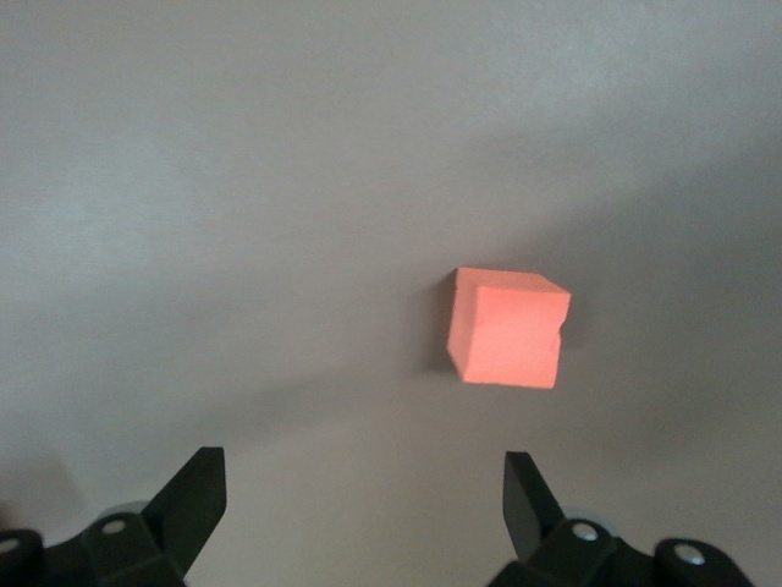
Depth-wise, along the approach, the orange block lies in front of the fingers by 12.6 centimetres.
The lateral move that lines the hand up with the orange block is 7.9 centimetres right.
